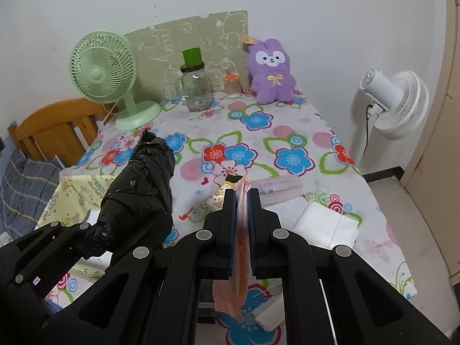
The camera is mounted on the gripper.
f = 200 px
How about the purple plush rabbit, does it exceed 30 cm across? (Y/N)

N

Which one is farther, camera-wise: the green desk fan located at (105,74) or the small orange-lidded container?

small orange-lidded container

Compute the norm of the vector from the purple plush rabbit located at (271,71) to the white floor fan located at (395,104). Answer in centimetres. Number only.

47.0

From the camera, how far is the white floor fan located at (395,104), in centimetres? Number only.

55.2

